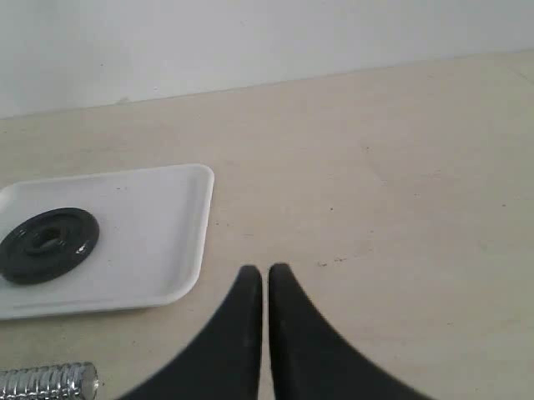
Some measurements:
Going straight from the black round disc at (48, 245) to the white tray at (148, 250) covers 3.7 inches.
